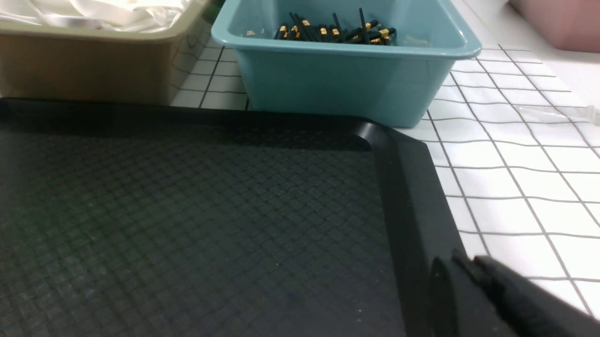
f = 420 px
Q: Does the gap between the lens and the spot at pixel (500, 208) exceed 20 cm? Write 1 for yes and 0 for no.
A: 1
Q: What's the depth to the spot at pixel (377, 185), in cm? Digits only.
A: 35.9
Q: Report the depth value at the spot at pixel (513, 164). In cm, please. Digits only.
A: 39.8
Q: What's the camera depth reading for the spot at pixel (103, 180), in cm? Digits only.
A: 34.7
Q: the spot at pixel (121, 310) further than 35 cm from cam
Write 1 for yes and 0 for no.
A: 0
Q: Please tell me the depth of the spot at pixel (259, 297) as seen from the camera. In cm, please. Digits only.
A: 26.6
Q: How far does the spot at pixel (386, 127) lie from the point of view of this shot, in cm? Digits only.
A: 40.6
